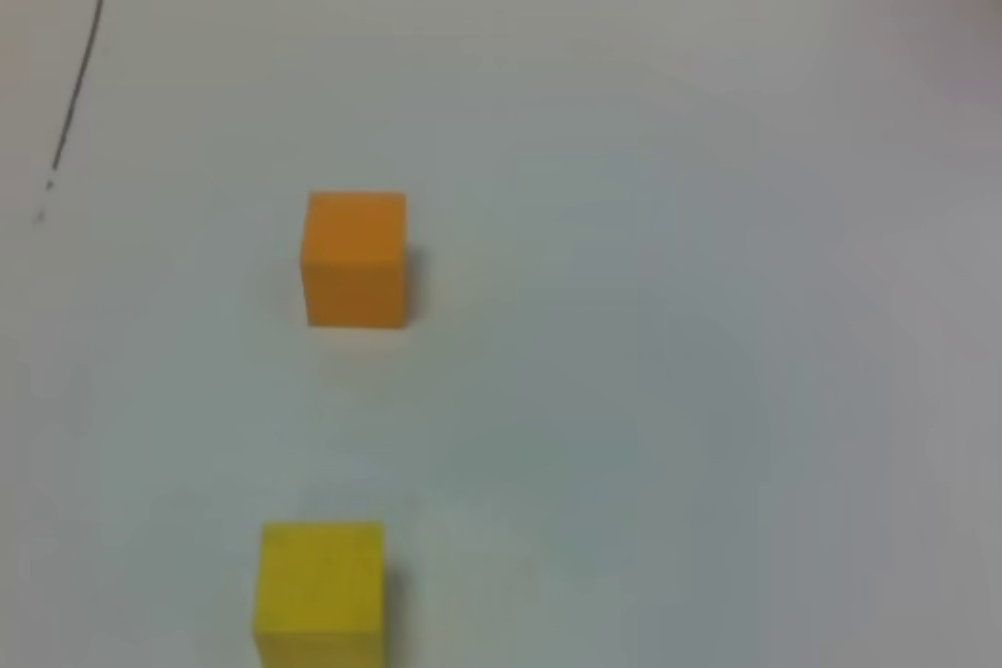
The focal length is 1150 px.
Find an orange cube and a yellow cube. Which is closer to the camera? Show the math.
Orange cube: at (353, 240), depth ≈ 43.8 cm
Yellow cube: at (315, 625), depth ≈ 34.7 cm
Depths: 34.7 < 43.8
Closer to the camera: yellow cube
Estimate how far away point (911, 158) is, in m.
0.544
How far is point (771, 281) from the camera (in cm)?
49.2
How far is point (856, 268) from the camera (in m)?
0.497
